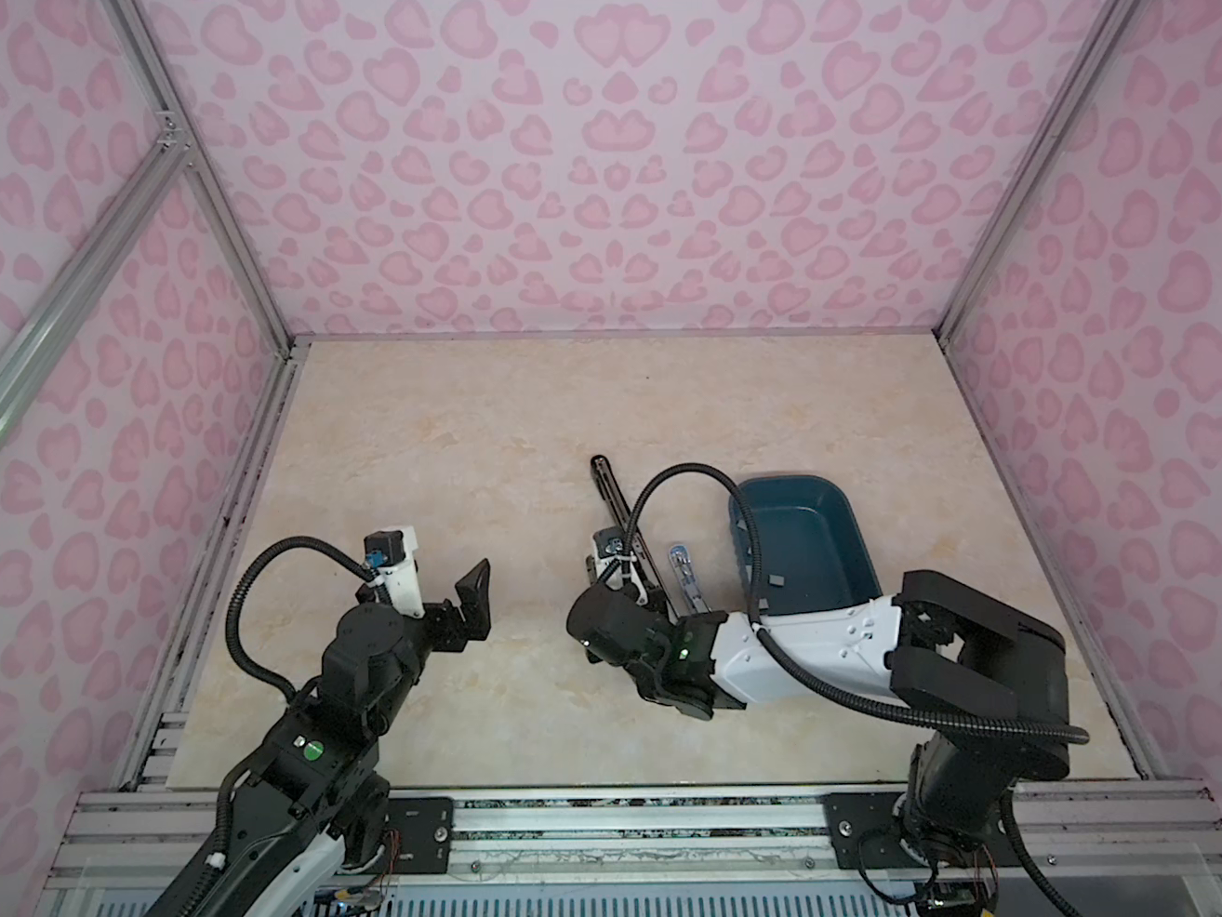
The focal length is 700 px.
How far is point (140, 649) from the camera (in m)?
0.89
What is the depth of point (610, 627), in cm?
63.9
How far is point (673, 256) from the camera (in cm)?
114.8
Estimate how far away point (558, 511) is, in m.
1.01
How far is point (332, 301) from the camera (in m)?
1.22
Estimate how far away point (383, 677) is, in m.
0.60
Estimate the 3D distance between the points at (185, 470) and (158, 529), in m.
0.10
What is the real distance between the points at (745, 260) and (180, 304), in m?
0.86
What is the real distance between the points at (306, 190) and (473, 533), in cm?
57.1
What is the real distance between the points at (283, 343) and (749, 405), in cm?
82.4
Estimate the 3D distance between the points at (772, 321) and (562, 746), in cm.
79.7
